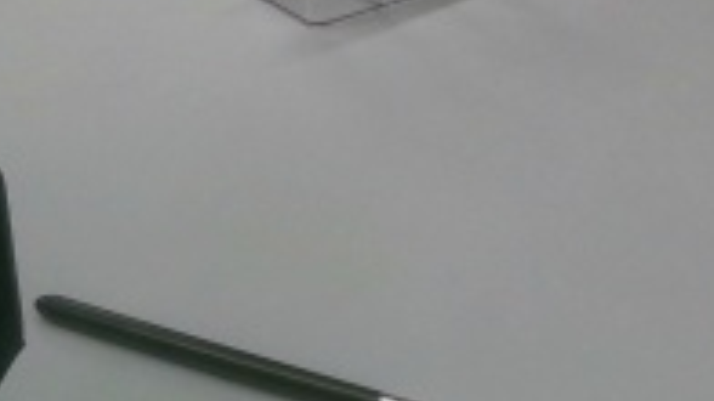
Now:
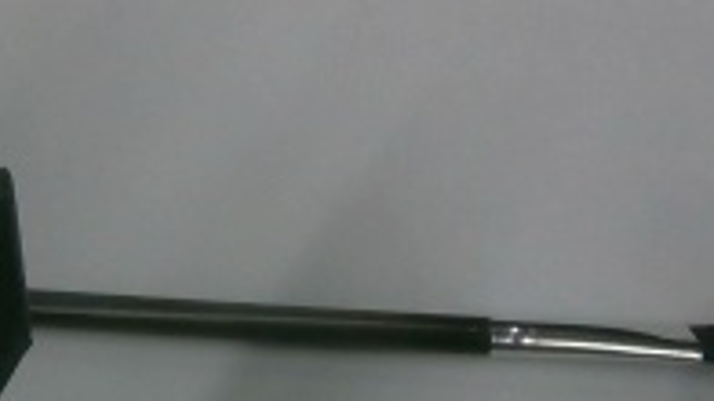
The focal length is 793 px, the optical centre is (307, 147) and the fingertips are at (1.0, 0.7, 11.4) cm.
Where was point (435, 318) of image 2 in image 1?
[342, 383]
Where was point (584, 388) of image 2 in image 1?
out of view
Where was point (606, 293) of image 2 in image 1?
[481, 400]
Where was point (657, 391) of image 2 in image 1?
out of view
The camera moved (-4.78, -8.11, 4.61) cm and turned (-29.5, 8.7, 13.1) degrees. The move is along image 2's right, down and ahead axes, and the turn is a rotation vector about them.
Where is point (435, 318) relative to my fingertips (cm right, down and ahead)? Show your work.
Same point in image 1: (342, 383)
Lens distortion: small
With the camera's turn undone = (342, 383) rotated by (29.5, -8.7, -13.1) degrees = (225, -32)
Parallax in y = -32 − 318 = -350 px
Pixels from centre = -32 − 147 = -179 px
Depth = (focal length × move down − pixels from centre × move ahead) ÷ parallax = (793 × (-8.11) − (-179) × 4.61) ÷ (-350) = (-6431.23 − (-825.19)) ÷ (-350) = -5606.04 ÷ (-350) = 16.0 cm
Right of the camera = (x − centre x) × depth ÷ focal length = (435 − 307) × 16.0 ÷ 793 = 2.6 cm
Down from the camera = (y − centre y) × depth ÷ focal length = (318 − 147) × 16.0 ÷ 793 = 3.5 cm
From the fingertips = (right, down, depth) − fingertips = (2.6, 3.5, 16.0) − (1.0, 0.7, 11.4) = (1.6, 2.8, 4.6) cm
Would the fingertips close on that exact spot? no
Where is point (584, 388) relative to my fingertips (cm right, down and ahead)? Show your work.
Same point in image 1: out of view, so can't triangulate
Depth ≈ 15.6 cm
Right of the camera = (x − centre x) × depth ÷ focal length = (584 − 307) × 15.6 ÷ 793 = 5.4 cm
Down from the camera = (y − centre y) × depth ÷ focal length = (388 − 147) × 15.6 ÷ 793 = 4.7 cm
From the fingertips = (right, down, depth) − fingertips = (5.4, 4.7, 15.6) − (1.0, 0.7, 11.4) = (4.4, 4.0, 4.2) cm
Would the fingertips close on that exact spot? no
